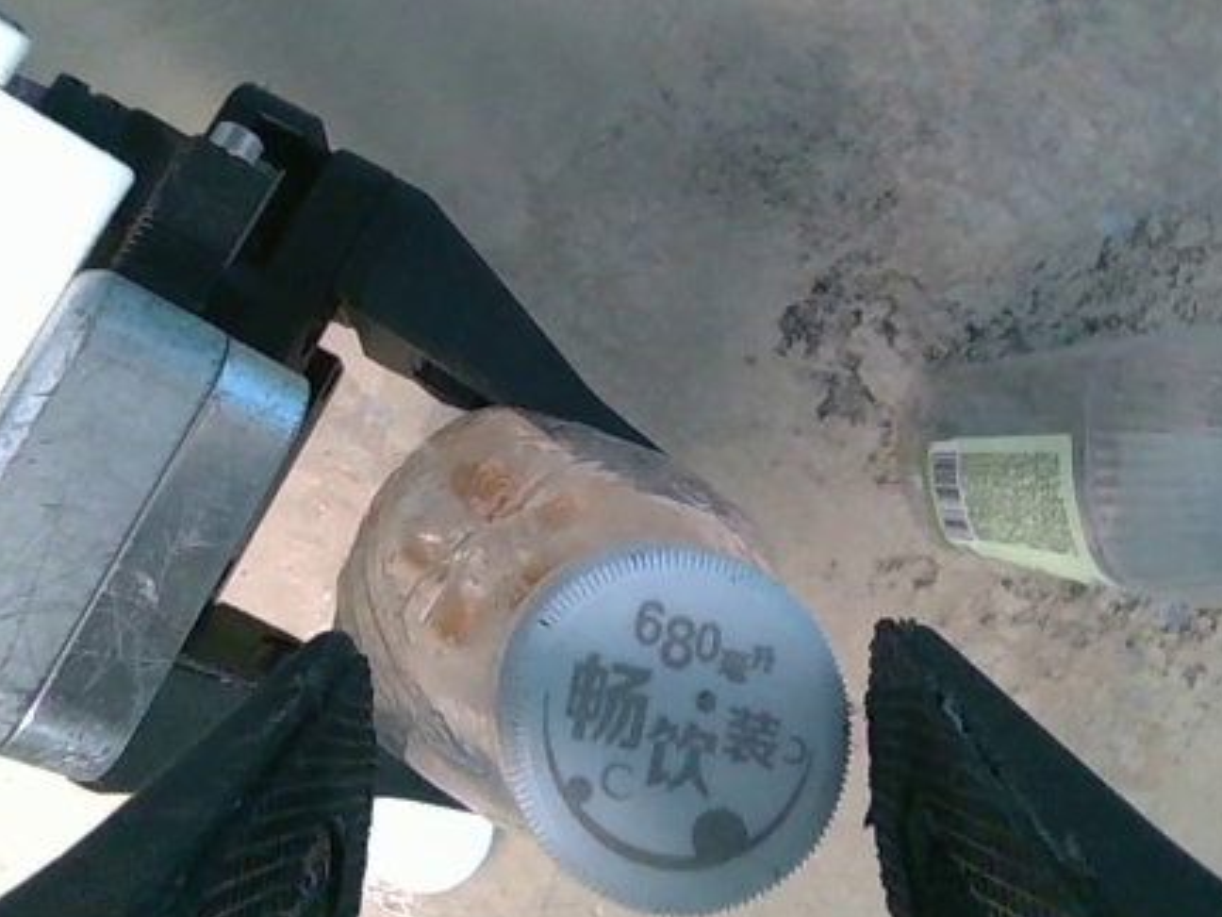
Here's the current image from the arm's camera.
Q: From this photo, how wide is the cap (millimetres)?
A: 28 mm.
